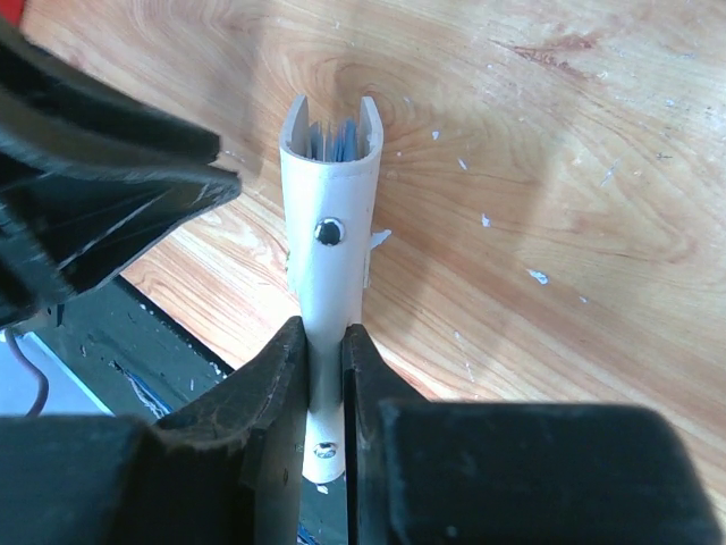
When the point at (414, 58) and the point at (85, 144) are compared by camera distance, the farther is the point at (414, 58).
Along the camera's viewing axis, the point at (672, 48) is 5 inches out.
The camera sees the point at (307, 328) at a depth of 5 inches.
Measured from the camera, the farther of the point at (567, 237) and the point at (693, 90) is the point at (567, 237).
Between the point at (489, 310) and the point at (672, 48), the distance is 4 inches.
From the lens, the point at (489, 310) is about 7 inches away.
